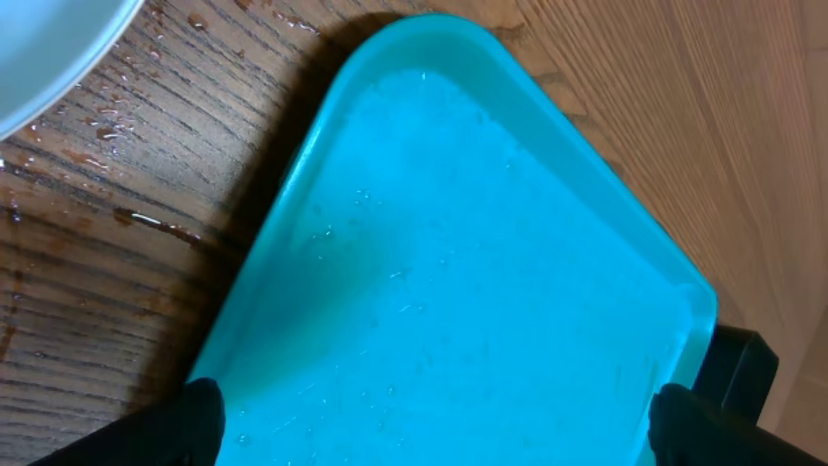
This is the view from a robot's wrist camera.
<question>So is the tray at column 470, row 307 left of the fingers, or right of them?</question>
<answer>right</answer>
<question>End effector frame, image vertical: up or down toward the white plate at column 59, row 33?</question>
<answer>up</answer>
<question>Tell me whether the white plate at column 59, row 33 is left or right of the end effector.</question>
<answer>left</answer>
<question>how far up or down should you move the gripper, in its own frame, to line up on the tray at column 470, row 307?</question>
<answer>0.039 m down</answer>
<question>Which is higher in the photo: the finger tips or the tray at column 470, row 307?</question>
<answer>the tray at column 470, row 307</answer>
